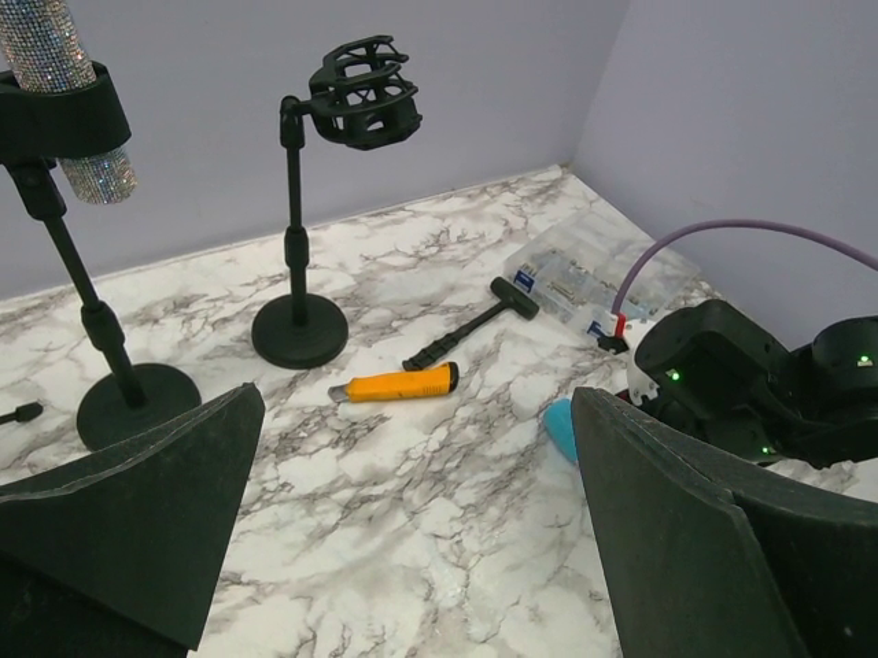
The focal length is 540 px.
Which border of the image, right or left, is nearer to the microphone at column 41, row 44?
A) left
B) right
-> A) left
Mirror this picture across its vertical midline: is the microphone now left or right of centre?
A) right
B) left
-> A) right
